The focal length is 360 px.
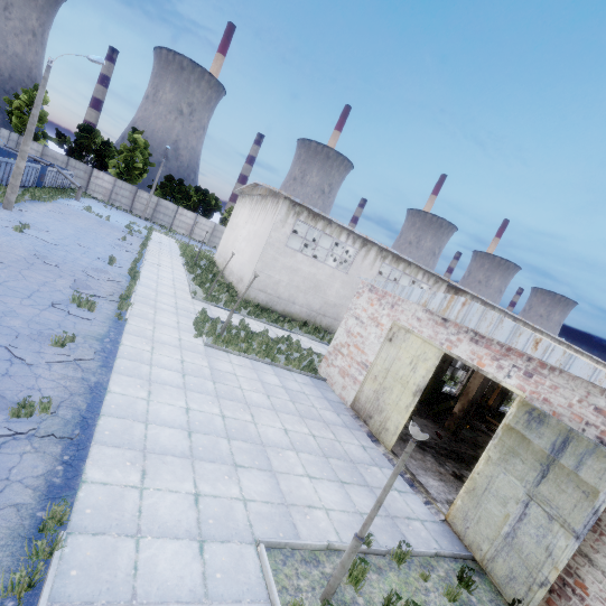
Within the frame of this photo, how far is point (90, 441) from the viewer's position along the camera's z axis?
262 inches

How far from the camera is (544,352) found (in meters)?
8.84

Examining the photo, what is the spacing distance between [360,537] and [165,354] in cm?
863

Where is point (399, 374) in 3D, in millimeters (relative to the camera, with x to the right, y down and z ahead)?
(3449, 2602, 12965)

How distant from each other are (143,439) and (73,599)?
3.39 metres

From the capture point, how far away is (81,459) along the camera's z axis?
6165mm

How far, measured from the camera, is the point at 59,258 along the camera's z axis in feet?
54.9

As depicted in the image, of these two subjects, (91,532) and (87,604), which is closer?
(87,604)

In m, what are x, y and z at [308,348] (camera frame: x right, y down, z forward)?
(0.28, 2.58, 19.90)

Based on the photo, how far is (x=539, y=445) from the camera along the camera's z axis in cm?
822

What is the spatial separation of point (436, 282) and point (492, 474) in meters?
23.9

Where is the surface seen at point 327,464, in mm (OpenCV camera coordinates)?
(668, 4469, 9778)

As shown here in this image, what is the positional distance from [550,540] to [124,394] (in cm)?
982

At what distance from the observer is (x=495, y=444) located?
9.19m

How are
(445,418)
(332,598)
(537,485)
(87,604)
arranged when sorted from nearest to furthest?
(87,604) → (332,598) → (537,485) → (445,418)

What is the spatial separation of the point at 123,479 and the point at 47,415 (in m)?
2.18

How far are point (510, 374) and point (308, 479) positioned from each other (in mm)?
5939

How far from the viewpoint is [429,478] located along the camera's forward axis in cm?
1154

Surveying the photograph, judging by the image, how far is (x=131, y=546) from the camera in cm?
509

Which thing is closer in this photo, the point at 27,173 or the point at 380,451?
the point at 380,451

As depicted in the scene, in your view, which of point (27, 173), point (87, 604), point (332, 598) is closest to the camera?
point (87, 604)

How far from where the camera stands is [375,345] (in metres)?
14.6

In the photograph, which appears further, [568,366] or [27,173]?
[27,173]
